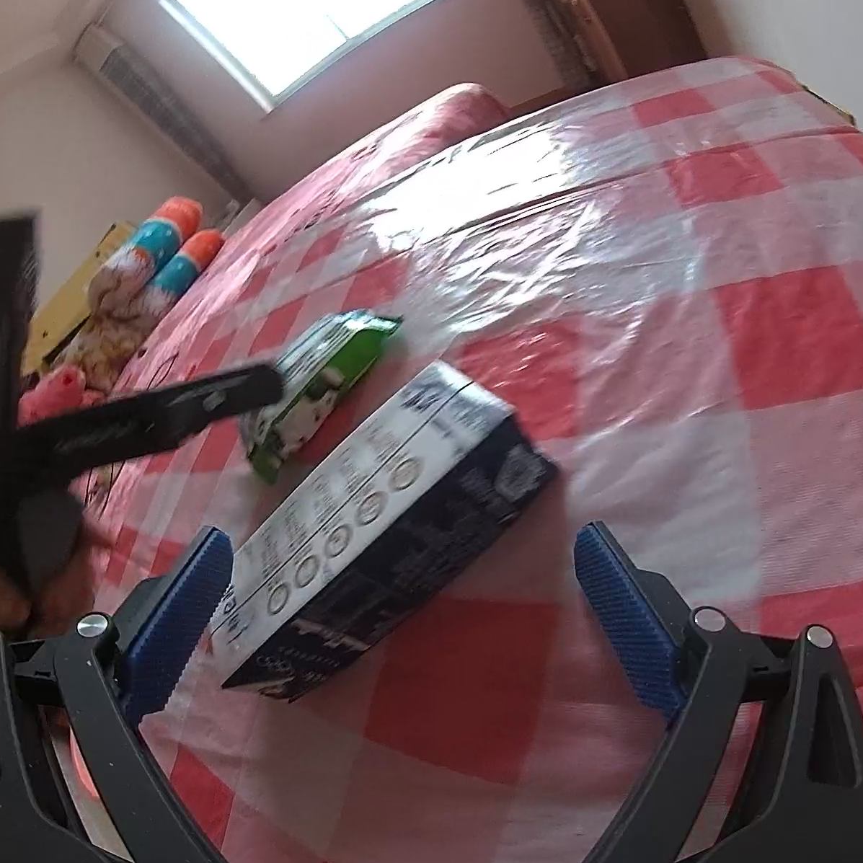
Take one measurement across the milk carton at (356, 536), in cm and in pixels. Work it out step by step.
Actual size ≈ 5.8 cm
Endpoints: (304, 479), (421, 606)
Size in the image = √((421 - 304)² + (606 - 479)²) = 173 px
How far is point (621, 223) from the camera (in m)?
0.185
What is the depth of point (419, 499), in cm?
11.7
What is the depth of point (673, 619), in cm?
6.9
